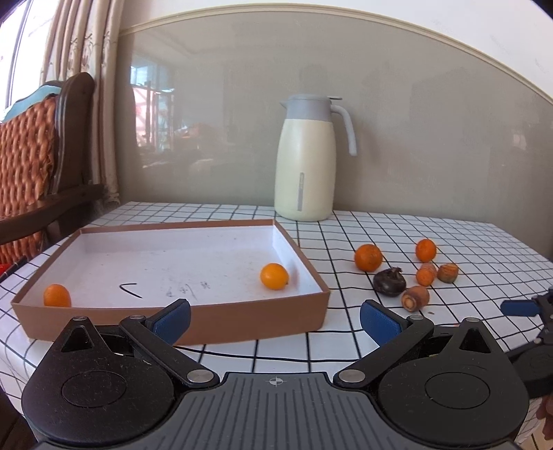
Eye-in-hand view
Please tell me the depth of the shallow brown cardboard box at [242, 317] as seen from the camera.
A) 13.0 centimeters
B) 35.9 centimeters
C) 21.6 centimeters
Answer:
C
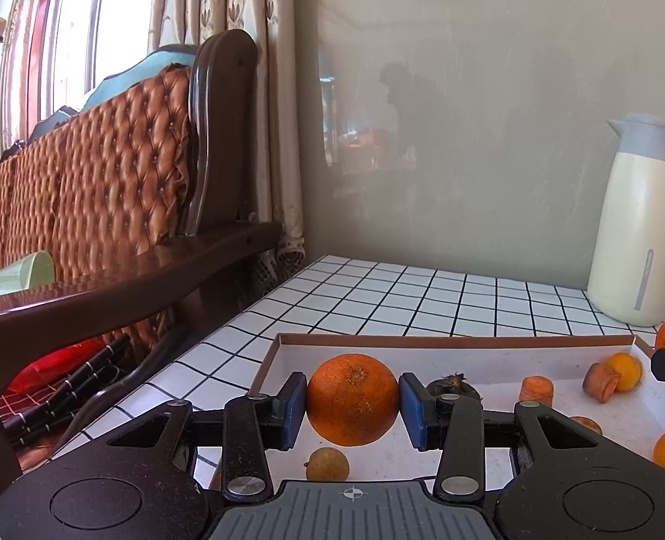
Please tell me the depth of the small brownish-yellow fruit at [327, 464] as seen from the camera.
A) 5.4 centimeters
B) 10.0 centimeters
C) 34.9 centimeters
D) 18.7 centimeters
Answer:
D
